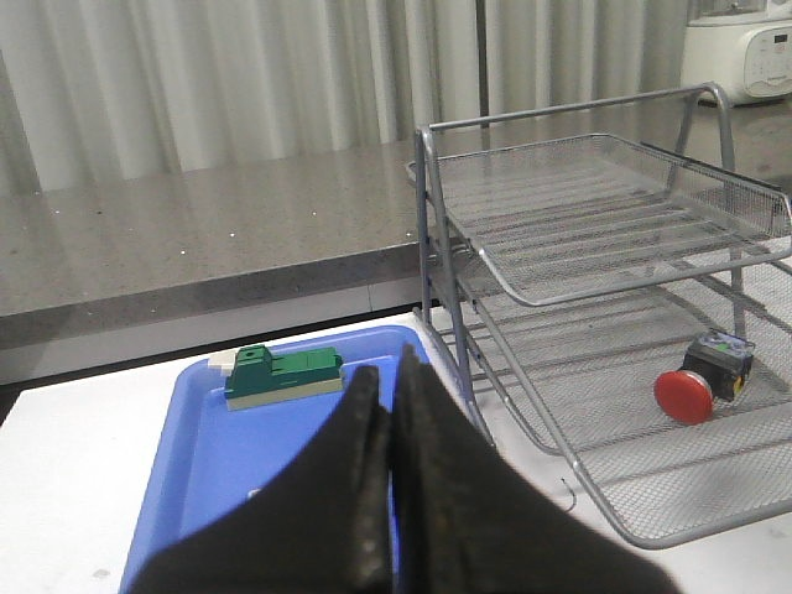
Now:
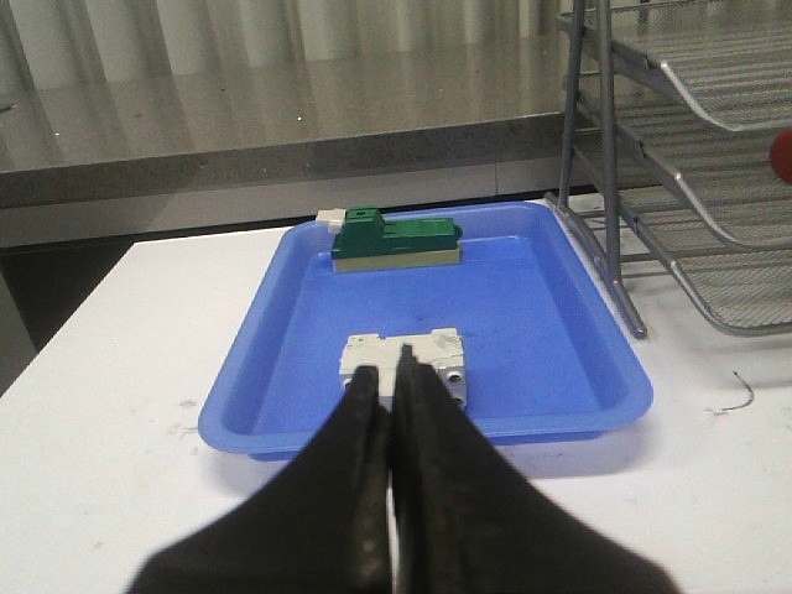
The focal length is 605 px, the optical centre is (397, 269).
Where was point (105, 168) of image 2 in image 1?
out of view
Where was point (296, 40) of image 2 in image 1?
[171, 153]
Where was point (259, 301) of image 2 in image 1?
[160, 457]
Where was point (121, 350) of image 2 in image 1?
[26, 521]
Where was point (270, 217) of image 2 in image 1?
[159, 351]
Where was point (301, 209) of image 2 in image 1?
[189, 341]
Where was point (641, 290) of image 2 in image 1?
[492, 403]
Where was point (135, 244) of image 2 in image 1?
[22, 393]
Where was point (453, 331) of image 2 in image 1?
hidden
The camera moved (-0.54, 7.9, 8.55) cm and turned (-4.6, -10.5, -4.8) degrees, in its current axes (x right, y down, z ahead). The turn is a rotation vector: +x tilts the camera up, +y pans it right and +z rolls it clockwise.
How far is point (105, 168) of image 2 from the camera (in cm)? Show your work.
In image 1: out of view, so can't triangulate
Depth ≈ 65.7 cm
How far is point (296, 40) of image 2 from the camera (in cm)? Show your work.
In image 1: (171, 153)
Lens distortion: small
Without the rotation = (171, 153) rotated by (4.6, 10.5, 4.8) degrees = (299, 95)
Disparity in y = 95 − 40 = 55 px
Pixels from centre = 95 − 269 = -174 px
Depth = (focal length × move down − pixels from centre × move ahead) ÷ disparity = (605 × 7.9 − (-174) × 8.55) ÷ 55 = (4779.5 − (-1487.7)) ÷ 55 = 6267.2 ÷ 55 = 113.9 cm
